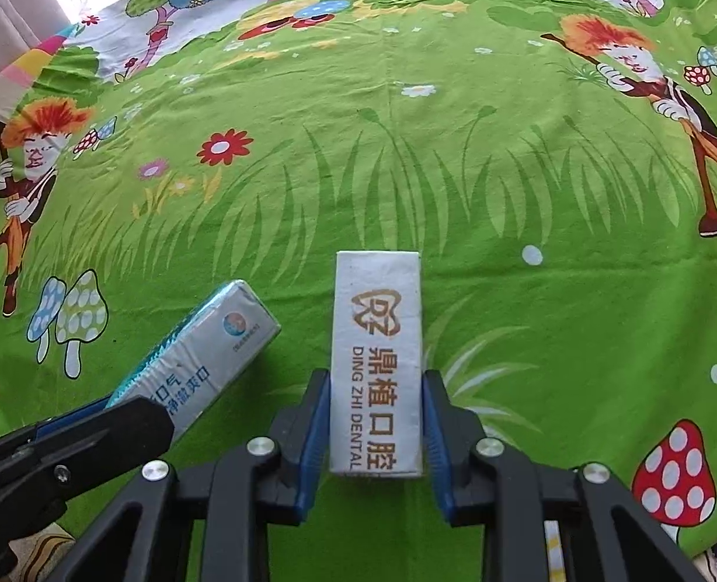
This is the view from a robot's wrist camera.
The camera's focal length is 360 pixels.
- Quick check: how far is the spot at (549,117) from the spot at (577,270)? Use cm.
- 10.3cm.
- i need the depth for the spot at (503,451)
Use cm.
- 7.5cm.
- Tell me the distance between the camera and the spot at (577,270). Use cm.
- 13.9cm.
